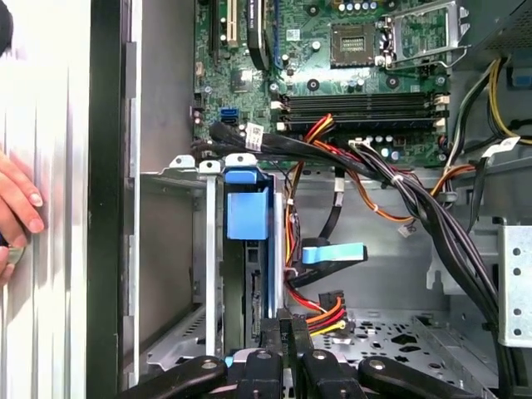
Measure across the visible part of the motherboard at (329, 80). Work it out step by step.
Actual size ≈ 24.3 cm
Edge pixels: (194, 77), (447, 84)
Size in pixels = √((447 − 194)² + (84 − 77)²) = 253 px
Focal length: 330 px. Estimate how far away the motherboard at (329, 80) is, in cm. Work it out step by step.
Depth = focal length × actual size ÷ size in pixels = 330 × 24.3 ÷ 253 = 31.7 cm
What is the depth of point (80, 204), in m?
0.367
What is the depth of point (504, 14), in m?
0.232
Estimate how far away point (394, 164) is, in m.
0.309
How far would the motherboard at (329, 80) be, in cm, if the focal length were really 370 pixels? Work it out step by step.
Depth = focal length × actual size ÷ size in pixels = 370 × 24.3 ÷ 253 = 35.5 cm
